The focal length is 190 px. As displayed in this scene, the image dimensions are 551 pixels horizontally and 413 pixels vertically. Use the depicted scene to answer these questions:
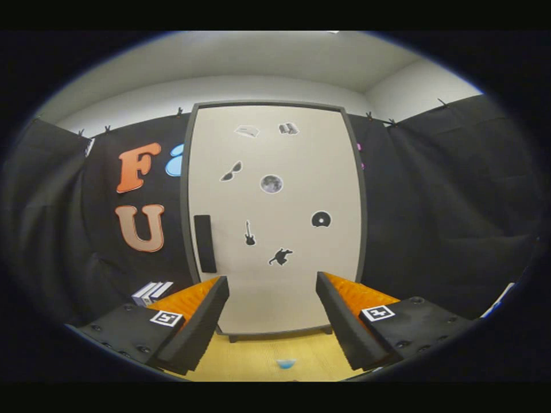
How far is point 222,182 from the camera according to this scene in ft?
1.186

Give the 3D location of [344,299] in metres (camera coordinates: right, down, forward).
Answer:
(0.043, 0.065, 0.096)

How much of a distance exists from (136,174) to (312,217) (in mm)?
958

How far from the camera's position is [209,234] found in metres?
0.335

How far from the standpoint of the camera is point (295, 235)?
1.236ft

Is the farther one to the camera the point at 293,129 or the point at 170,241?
the point at 170,241

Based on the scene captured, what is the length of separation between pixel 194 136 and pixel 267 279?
38.7cm

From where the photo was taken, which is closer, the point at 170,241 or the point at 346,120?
the point at 346,120

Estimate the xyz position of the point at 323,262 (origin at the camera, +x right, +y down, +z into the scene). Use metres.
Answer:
(0.106, 0.138, 0.383)

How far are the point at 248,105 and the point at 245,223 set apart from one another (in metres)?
0.332

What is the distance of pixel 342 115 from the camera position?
0.427m

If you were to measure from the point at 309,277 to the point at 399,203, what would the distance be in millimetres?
981

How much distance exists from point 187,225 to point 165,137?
2.794ft

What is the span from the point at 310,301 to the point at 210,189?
14.17 inches

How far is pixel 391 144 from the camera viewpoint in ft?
3.537

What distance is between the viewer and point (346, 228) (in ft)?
1.290

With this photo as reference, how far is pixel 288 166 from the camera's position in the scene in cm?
38.6

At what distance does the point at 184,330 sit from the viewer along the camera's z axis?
61mm

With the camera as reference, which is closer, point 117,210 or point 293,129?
point 293,129

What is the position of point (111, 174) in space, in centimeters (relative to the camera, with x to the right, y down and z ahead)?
(-96.6, -23.4, 78.1)

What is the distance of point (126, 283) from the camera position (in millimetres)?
719
